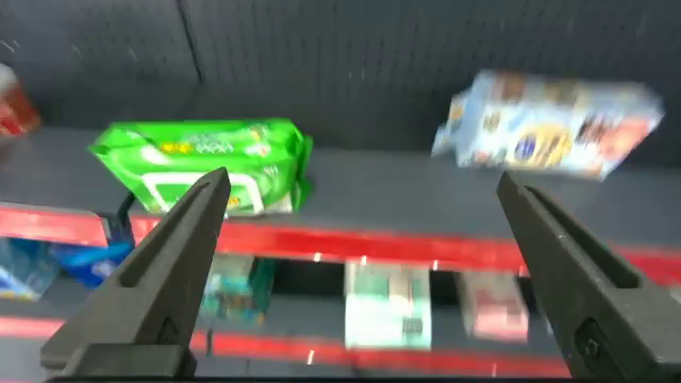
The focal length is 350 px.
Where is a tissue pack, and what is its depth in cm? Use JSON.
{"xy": [553, 121], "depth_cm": 41.2}
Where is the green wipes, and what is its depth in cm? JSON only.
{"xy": [208, 160], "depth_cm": 34.5}
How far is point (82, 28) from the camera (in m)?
0.575
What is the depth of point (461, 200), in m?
0.438
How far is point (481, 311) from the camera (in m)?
0.718
